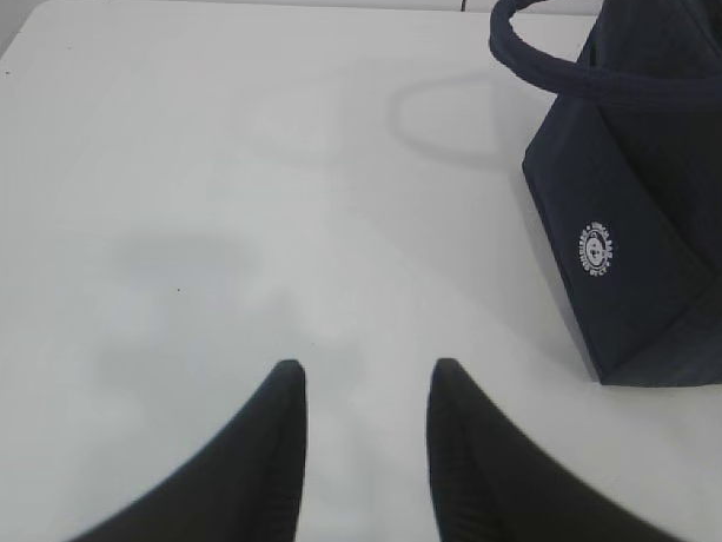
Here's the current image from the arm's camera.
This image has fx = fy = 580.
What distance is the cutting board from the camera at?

I can't see the cutting board here.

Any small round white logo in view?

Yes.

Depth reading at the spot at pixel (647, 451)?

Roughly 27.3 centimeters.

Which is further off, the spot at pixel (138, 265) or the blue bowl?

I'd need a view that shows the blue bowl, and this one doesn't.

